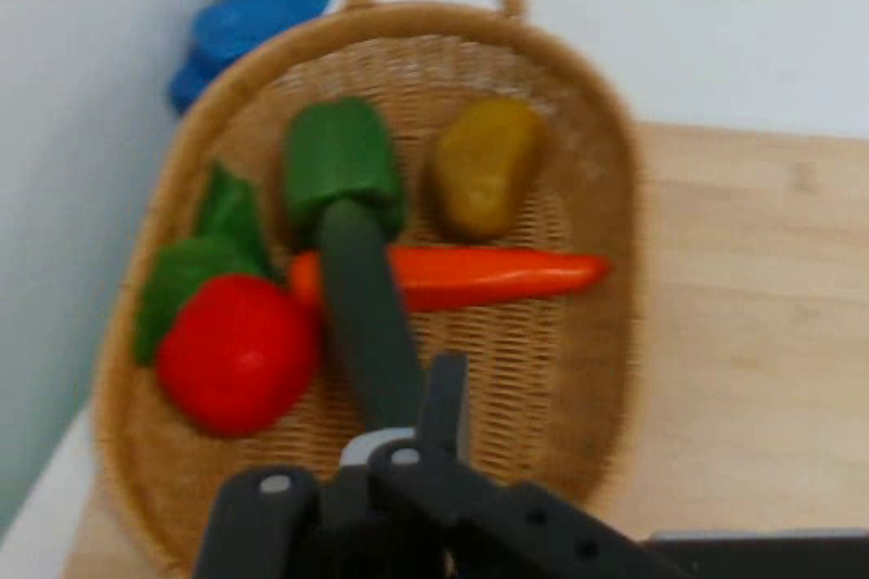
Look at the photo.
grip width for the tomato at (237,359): 74 millimeters
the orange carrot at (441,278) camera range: 544 millimeters
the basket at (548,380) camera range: 541 millimeters
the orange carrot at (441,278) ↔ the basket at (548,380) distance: 82 millimeters
